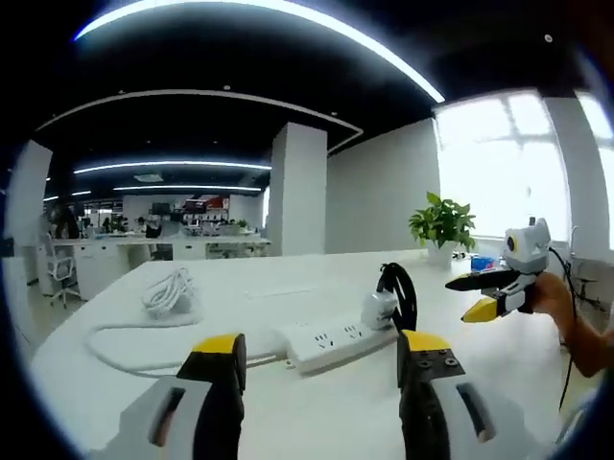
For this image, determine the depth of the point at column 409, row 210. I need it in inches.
approximately 101.8 inches
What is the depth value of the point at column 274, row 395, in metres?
approximately 0.153 metres
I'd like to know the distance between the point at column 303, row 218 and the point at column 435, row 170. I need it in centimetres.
approximately 201.5 centimetres
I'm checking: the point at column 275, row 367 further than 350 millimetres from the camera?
no
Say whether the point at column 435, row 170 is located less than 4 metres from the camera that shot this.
yes
